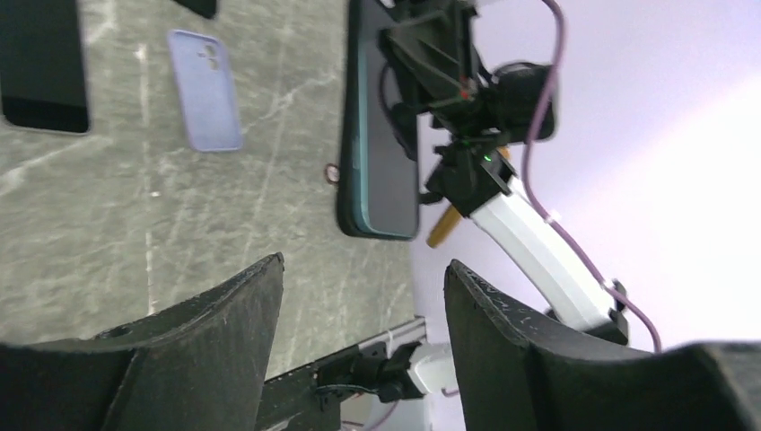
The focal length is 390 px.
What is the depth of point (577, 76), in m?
0.775
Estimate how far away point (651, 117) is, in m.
0.710
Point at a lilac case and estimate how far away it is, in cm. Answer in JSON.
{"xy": [204, 90], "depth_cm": 50.4}
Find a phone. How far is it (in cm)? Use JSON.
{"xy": [381, 135], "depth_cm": 23.4}
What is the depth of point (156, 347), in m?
0.065
